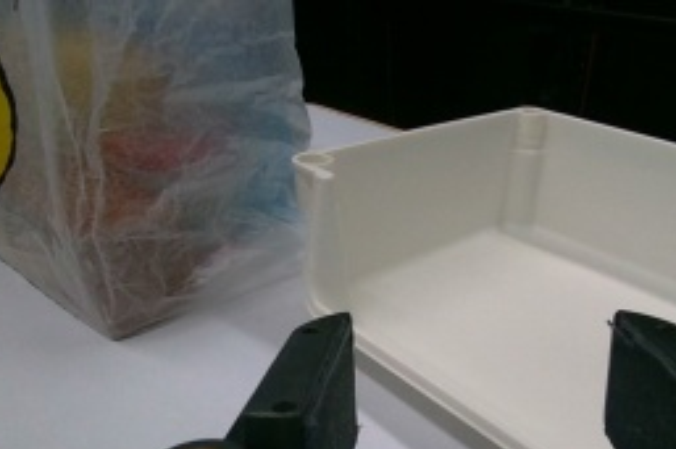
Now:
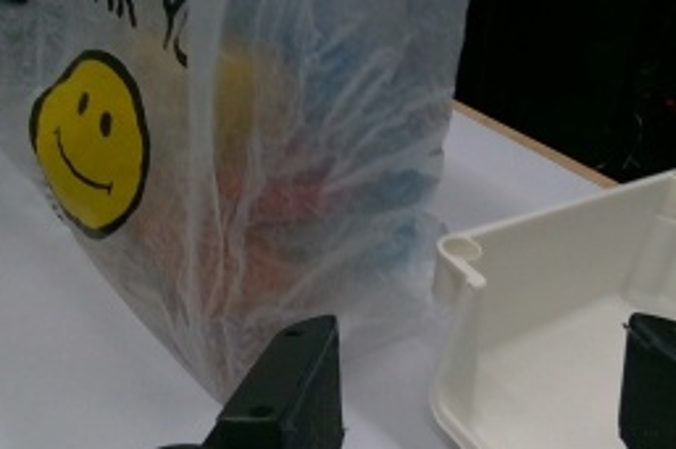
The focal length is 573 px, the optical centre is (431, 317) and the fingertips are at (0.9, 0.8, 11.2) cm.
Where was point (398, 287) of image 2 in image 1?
[278, 225]
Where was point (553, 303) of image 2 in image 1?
[428, 232]
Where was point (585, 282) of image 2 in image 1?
[456, 212]
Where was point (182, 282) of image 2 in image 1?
[50, 210]
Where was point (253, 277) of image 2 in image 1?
[114, 184]
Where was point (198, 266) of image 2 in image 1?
[60, 188]
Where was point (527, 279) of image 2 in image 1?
[393, 203]
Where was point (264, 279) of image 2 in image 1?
[125, 187]
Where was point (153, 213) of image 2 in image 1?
[23, 163]
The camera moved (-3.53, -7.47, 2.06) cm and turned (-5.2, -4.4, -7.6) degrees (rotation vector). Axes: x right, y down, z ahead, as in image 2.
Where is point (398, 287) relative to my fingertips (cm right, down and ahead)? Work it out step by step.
Same point in image 1: (278, 225)
Lens distortion: small
With the camera's turn undone = (278, 225) rotated by (5.2, 4.4, 7.6) degrees = (338, 156)
Shift in y = 156 − 287 = -131 px
Pixels from centre = 156 − 317 = -161 px
Depth = (focal length × move down − pixels from centre × move ahead) / shift = (573 × (-7.47) − (-161) × 2.06) / (-131) = (-4280.31 − (-331.66)) / (-131) = -3948.65 / (-131) = 30.1 cm
Right of the camera = (x − centre x) × depth / focal length = (398 − 431) × 30.1 / 573 = -1.7 cm
Down from the camera = (y − centre y) × depth / focal length = (287 − 317) × 30.1 / 573 = -1.6 cm
From the fingertips = (right, down, depth) − fingertips = (-1.7, -1.6, 30.1) − (0.9, 0.8, 11.2) = (-2.6, -2.4, 18.9) cm
Would the fingertips close on that exact spot? no
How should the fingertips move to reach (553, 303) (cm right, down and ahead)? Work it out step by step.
Same point in image 1: (428, 232)
Lens distortion: small
With the camera's turn undone = (428, 232) rotated by (5.2, 4.4, 7.6) degrees = (487, 181)
Shift in y = 181 − 303 = -122 px
Pixels from centre = 181 − 317 = -136 px
Depth = (focal length × move down − pixels from centre × move ahead) / shift = (573 × (-7.47) − (-136) × 2.06) / (-122) = (-4280.31 − (-280.16)) / (-122) = -4000.15 / (-122) = 32.8 cm
Right of the camera = (x − centre x) × depth / focal length = (553 − 431) × 32.8 / 573 = 7.0 cm
Down from the camera = (y − centre y) × depth / focal length = (303 − 317) × 32.8 / 573 = -0.8 cm
From the fingertips = (right, down, depth) − fingertips = (7.0, -0.8, 32.8) − (0.9, 0.8, 11.2) = (6.1, -1.6, 21.6) cm
Would the fingertips close on that exact spot? no
